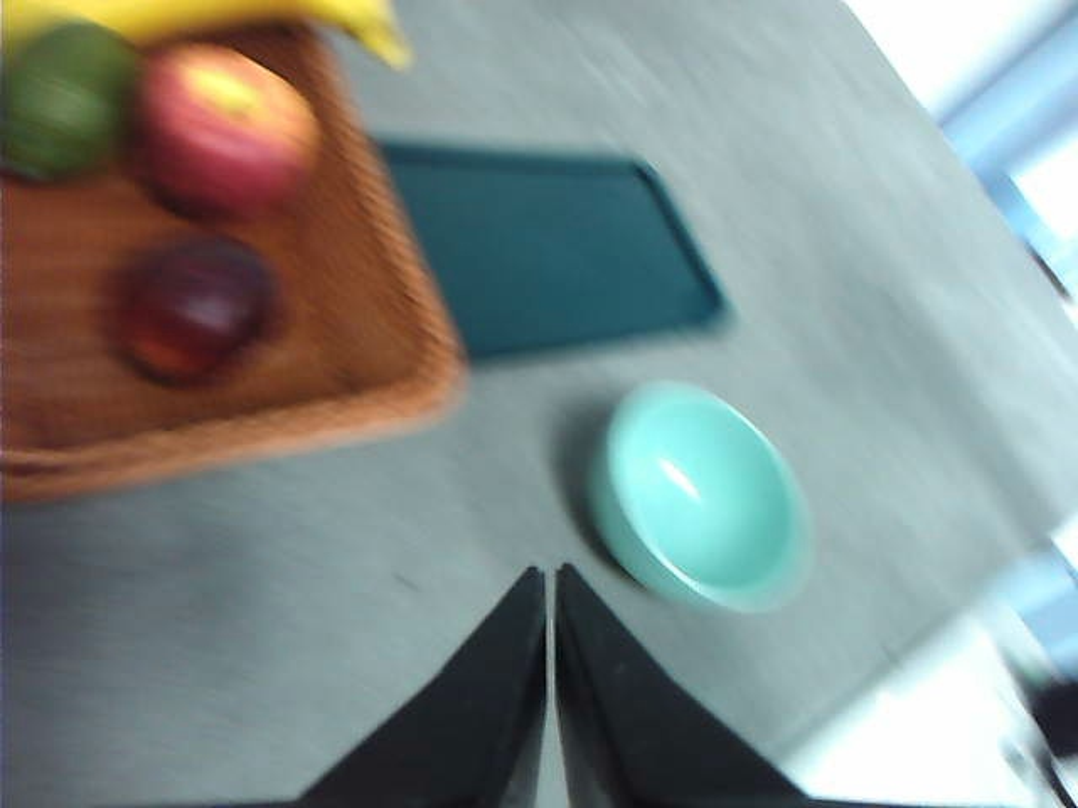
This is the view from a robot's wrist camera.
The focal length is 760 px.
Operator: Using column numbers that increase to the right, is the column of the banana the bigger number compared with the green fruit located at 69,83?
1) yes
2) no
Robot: 1) yes
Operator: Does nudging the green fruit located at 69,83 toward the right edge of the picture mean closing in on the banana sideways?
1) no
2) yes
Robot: 2) yes
